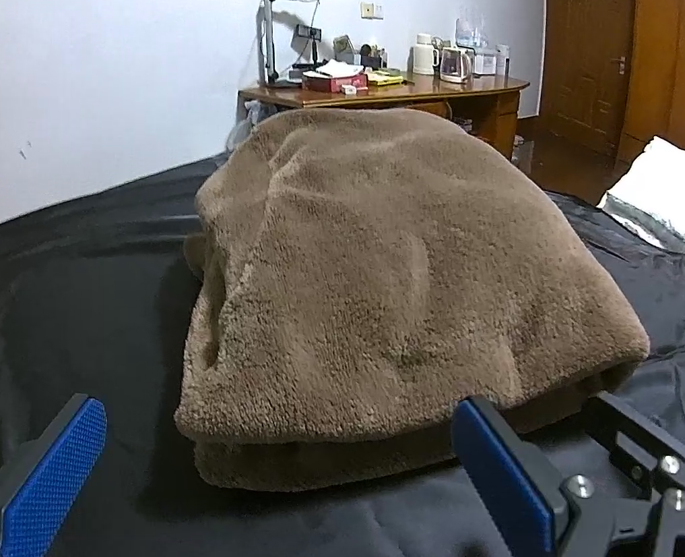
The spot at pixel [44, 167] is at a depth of 1.13 m.
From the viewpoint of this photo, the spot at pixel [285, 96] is 1.47 m away.
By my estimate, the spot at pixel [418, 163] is 0.28 m from the camera.
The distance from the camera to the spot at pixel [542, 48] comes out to 2.73 m.
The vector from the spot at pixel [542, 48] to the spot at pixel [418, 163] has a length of 3.44 m.
